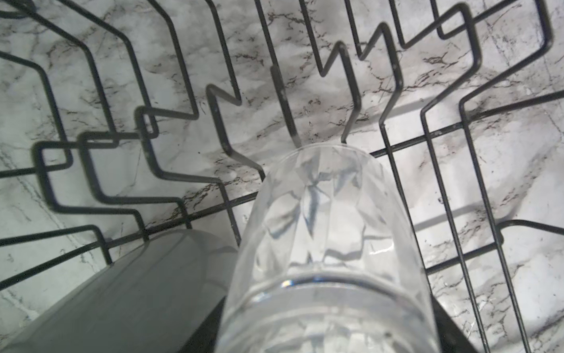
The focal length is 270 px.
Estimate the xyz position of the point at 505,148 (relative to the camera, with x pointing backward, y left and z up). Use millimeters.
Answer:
(-163, -154, 18)

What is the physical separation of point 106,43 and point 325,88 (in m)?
0.142

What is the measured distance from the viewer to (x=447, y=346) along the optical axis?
65 mm

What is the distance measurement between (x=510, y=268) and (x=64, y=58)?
0.327 meters

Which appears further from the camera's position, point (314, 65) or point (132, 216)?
point (132, 216)

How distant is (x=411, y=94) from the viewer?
0.163 meters

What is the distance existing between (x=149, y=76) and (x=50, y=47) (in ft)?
0.206

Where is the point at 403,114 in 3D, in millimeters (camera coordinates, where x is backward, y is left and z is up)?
(-165, -81, 38)

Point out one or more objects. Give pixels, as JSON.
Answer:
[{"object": "grey mug", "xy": [95, 306]}, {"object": "clear glass", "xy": [326, 264]}]

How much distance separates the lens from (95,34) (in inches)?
7.14

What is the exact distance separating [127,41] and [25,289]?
0.166 metres

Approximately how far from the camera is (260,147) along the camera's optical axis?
0.179 meters

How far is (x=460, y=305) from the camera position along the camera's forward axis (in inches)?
7.04

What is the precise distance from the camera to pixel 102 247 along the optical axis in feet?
0.641

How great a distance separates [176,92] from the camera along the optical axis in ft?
0.590

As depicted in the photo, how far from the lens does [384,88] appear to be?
0.165 meters

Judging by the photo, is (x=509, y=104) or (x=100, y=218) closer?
(x=509, y=104)
